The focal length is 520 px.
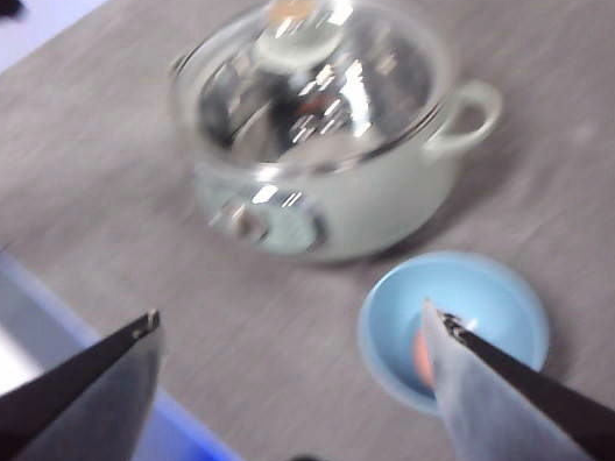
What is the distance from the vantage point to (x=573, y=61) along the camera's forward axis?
0.576 m

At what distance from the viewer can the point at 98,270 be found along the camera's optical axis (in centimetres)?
52.5

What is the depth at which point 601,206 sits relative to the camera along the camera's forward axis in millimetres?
465

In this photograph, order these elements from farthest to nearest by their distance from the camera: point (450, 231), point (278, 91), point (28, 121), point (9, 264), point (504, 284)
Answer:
point (28, 121)
point (9, 264)
point (278, 91)
point (450, 231)
point (504, 284)

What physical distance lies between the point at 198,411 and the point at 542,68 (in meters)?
0.496

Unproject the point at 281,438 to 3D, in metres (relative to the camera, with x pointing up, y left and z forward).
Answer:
(-0.156, 0.020, 0.396)

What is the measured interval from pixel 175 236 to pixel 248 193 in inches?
6.80

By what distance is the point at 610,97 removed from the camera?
537 millimetres

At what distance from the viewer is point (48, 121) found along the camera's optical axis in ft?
2.278

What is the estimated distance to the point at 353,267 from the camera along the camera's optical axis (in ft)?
1.557

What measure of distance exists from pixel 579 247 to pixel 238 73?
0.336 meters

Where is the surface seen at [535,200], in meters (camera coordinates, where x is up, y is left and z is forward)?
(0.027, -0.206, 0.482)

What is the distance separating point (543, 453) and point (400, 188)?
0.324 m

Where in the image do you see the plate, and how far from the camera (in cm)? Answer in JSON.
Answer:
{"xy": [496, 296], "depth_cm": 39.3}

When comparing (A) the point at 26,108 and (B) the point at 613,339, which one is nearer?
(B) the point at 613,339

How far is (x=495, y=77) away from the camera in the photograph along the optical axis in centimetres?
58.4

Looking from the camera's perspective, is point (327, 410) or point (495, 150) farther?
point (495, 150)

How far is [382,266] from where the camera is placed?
470 millimetres

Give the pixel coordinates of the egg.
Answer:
[422, 353]

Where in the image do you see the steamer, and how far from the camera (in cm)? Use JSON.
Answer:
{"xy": [312, 200], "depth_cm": 38.4}
